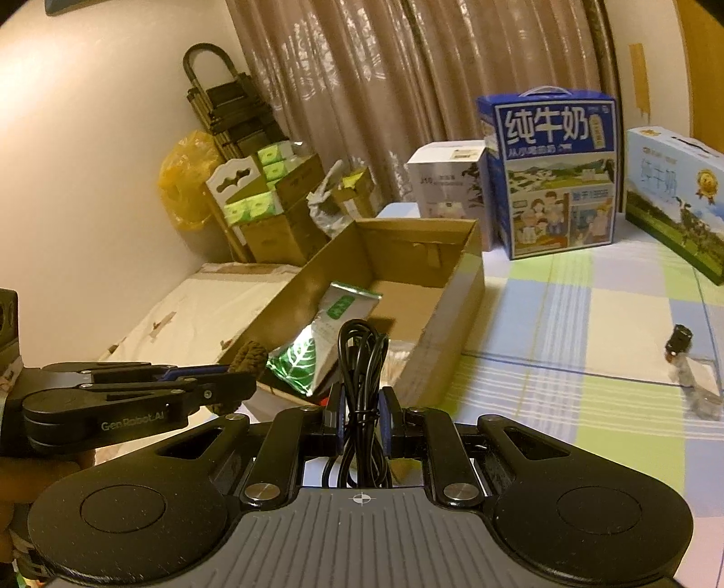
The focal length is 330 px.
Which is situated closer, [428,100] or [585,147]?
[585,147]

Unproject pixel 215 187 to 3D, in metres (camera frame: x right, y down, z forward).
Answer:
(-0.655, -0.561, 1.345)

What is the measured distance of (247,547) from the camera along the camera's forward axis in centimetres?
4.1

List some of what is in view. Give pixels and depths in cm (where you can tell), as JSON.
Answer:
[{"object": "coiled black cable", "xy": [362, 375]}, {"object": "blue milk carton", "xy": [554, 176], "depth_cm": 43.7}]

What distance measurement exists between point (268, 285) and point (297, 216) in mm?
291

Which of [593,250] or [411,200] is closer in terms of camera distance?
[593,250]

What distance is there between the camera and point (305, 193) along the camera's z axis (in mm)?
1325

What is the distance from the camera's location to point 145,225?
54.25 inches

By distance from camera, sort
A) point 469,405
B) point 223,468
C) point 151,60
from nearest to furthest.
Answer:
point 223,468 → point 469,405 → point 151,60

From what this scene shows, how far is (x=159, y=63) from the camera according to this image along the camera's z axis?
1.163 meters

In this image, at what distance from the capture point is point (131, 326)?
141.0 cm

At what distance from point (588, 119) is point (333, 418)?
1.793 ft

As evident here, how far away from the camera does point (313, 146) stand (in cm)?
177.2

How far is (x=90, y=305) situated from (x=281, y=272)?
0.974 m

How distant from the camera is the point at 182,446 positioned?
0.230ft

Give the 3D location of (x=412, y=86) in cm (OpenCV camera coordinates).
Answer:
(23.2, -104.4, 130.1)

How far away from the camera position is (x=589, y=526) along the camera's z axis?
4.0 centimetres

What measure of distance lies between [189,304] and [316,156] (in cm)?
88.0
